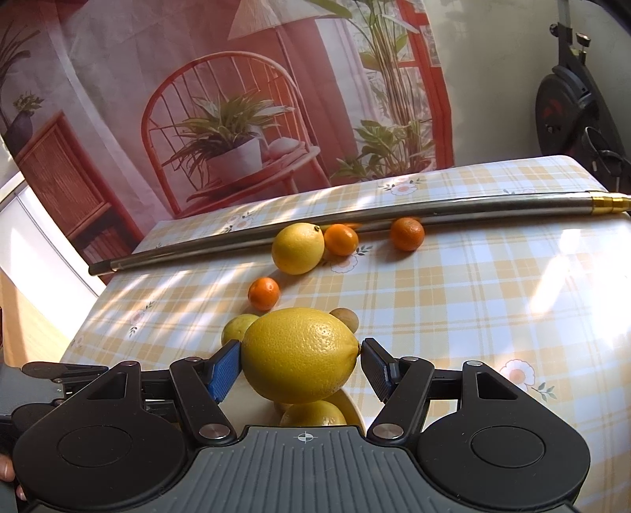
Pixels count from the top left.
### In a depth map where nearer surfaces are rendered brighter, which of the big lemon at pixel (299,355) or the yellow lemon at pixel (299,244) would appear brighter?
the big lemon

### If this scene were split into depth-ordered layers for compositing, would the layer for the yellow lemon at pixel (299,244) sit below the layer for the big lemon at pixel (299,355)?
yes

